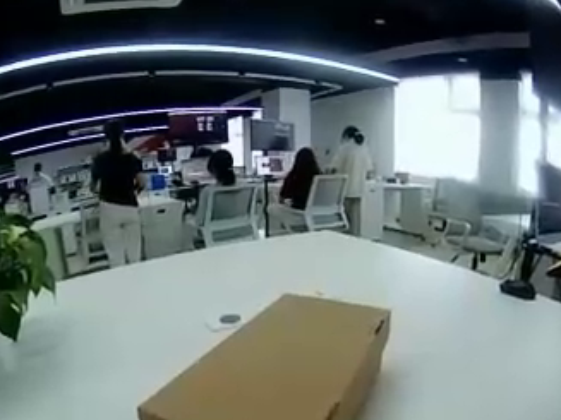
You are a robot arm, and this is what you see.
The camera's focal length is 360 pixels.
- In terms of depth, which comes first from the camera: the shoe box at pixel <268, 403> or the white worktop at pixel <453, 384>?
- The shoe box is nearer.
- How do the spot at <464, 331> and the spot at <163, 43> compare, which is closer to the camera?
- That would be the spot at <464, 331>.
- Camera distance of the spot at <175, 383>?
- About 0.29 m.
